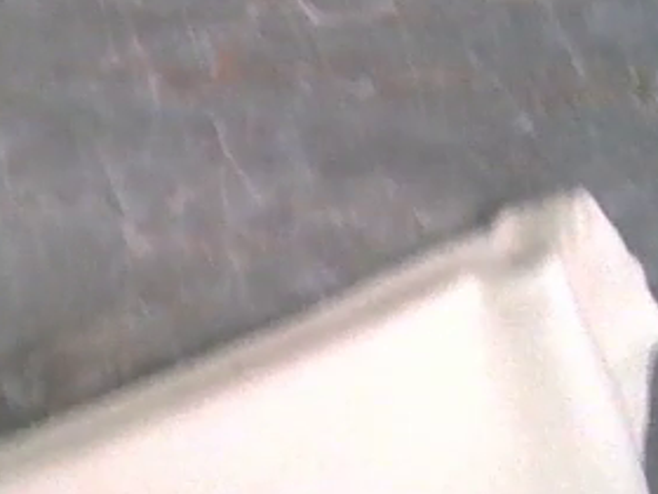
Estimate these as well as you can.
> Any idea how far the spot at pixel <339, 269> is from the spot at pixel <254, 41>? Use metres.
It comes to 0.066 m.
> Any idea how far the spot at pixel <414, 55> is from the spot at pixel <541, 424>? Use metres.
It comes to 0.110 m.
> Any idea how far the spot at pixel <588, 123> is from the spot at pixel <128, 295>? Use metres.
It comes to 0.151 m.
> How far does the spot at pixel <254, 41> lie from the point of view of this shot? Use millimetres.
249 mm or so.
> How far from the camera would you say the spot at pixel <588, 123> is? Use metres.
The spot at pixel <588, 123> sits about 0.295 m away.
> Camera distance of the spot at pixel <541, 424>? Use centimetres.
Depth: 27.7 cm.
